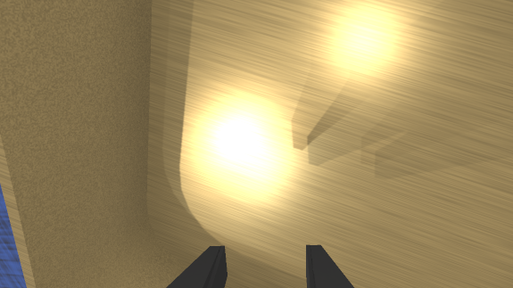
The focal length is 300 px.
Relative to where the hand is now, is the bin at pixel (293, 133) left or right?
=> From what I can see, right.
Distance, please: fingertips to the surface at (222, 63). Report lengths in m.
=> I estimate 0.096 metres.
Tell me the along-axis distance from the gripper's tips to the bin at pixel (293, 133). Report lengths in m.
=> About 0.049 metres.
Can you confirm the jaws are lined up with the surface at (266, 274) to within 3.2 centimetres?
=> nope
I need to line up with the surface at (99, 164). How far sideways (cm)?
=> It's 8.5 centimetres to the left.
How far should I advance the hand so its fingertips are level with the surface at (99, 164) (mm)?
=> Roughly 34 millimetres ahead of the tips.
